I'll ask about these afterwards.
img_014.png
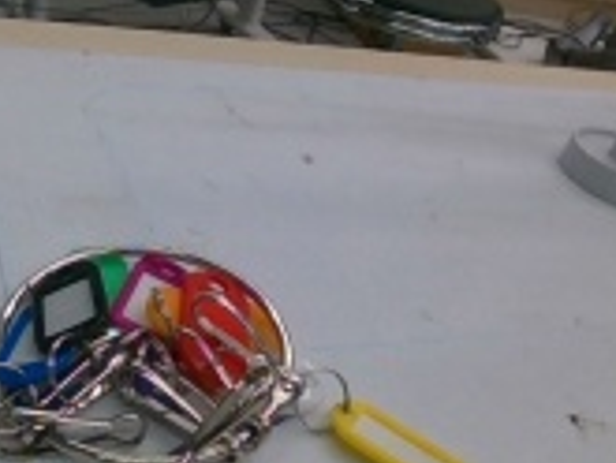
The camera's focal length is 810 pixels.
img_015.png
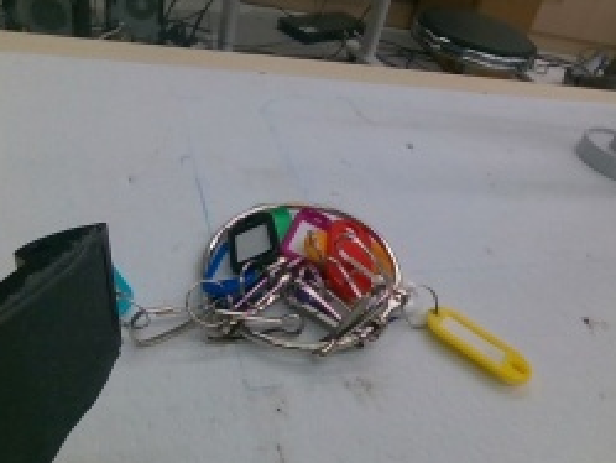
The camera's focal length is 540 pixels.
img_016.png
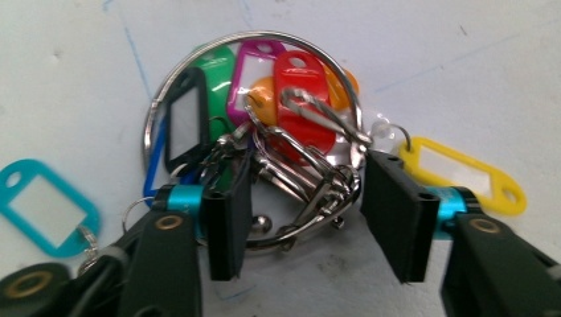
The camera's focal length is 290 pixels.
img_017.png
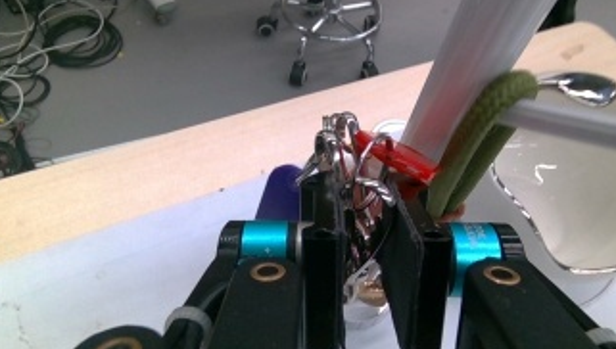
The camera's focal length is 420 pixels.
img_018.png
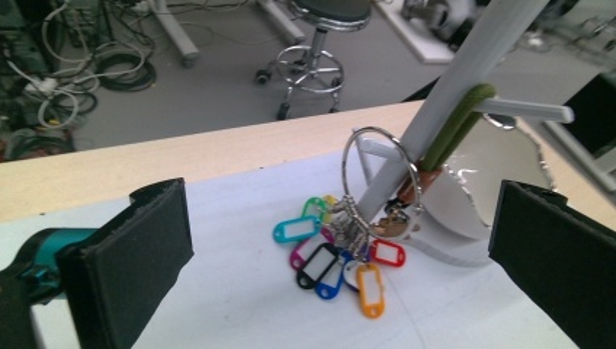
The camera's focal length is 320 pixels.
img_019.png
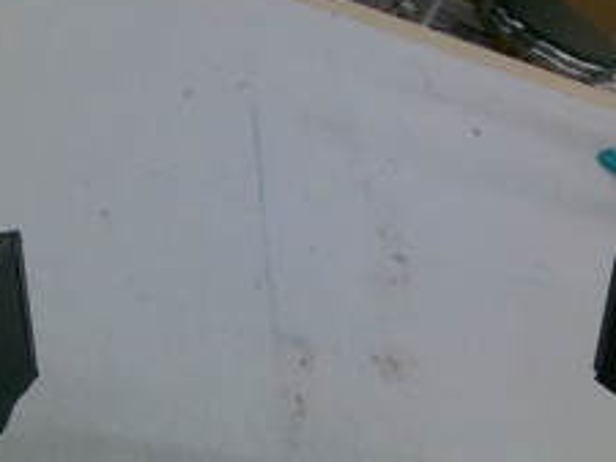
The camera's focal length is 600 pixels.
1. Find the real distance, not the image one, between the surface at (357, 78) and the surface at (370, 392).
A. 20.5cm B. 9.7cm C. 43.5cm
A.
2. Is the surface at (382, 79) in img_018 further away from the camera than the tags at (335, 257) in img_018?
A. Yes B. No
A.
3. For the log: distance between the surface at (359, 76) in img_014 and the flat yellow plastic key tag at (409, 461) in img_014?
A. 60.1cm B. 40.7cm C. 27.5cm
C.
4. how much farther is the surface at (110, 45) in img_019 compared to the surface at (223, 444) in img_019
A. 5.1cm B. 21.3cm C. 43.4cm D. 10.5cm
D.
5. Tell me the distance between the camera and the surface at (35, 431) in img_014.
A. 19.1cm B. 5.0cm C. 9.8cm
A.
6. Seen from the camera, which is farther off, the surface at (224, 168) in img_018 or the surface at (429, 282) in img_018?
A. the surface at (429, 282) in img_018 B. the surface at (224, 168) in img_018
B.
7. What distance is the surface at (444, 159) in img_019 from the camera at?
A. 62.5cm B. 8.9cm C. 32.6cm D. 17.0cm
C.
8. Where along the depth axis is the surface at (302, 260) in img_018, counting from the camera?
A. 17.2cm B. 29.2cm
B.
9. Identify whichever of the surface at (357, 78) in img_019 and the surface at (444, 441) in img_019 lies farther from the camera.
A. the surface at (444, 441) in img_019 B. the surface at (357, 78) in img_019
B.
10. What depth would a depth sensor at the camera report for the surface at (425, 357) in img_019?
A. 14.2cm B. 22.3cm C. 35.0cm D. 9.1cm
B.
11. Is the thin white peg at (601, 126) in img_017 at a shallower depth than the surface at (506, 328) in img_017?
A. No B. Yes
A.
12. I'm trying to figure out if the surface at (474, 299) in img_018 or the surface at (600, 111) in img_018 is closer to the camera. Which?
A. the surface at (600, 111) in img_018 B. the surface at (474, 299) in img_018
B.
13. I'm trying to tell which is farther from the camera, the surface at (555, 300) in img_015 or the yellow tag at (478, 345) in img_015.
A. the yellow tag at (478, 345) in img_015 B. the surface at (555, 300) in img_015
B.
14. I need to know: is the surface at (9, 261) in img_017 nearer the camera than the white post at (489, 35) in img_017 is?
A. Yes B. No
B.
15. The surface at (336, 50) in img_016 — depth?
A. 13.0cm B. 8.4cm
A.
